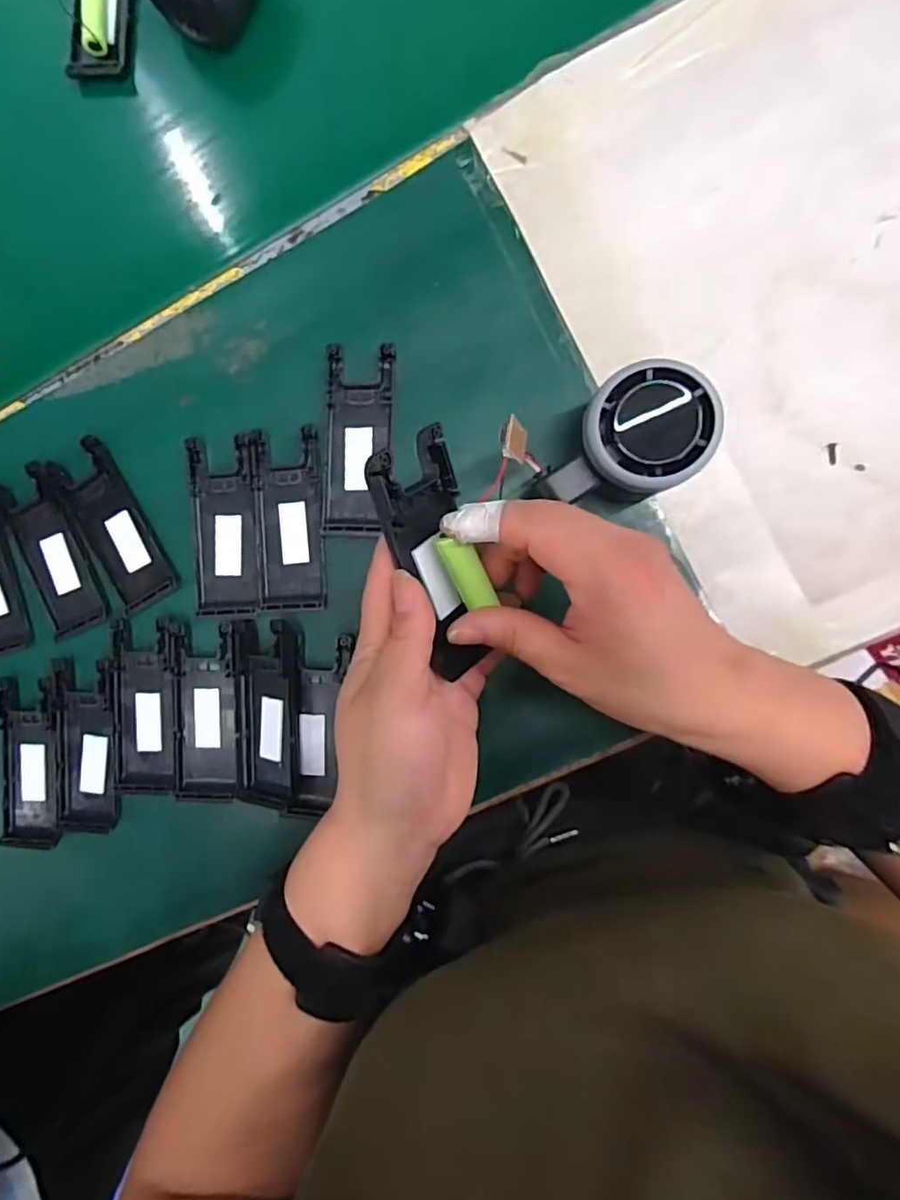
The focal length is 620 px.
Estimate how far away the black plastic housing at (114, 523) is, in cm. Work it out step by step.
Edges: (81, 439), (167, 594)
True span ~ 10.6 cm
Apparent span = sqrt((167 - 81)**2 + (594 - 439)**2) = 177 px
Depth = focal length * true span / apparent span = 620 * 10.6 / 177 = 37.1 cm
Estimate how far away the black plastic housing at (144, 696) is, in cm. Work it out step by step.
Edges: (126, 619), (131, 793)
True span ~ 10.4 cm
Apparent span = sqrt((131 - 126)**2 + (793 - 619)**2) = 174 px
Depth = focal length * true span / apparent span = 620 * 10.4 / 174 = 37.1 cm
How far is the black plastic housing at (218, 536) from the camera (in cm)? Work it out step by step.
Edges: (236, 435), (250, 615)
True span ~ 10.5 cm
Apparent span = sqrt((250 - 236)**2 + (615 - 435)**2) = 181 px
Depth = focal length * true span / apparent span = 620 * 10.5 / 181 = 36.0 cm
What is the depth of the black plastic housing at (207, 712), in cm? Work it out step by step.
Edges: (223, 626), (226, 800)
True span ~ 10.2 cm
Apparent span = sqrt((226 - 223)**2 + (800 - 626)**2) = 174 px
Depth = focal length * true span / apparent span = 620 * 10.2 / 174 = 36.3 cm
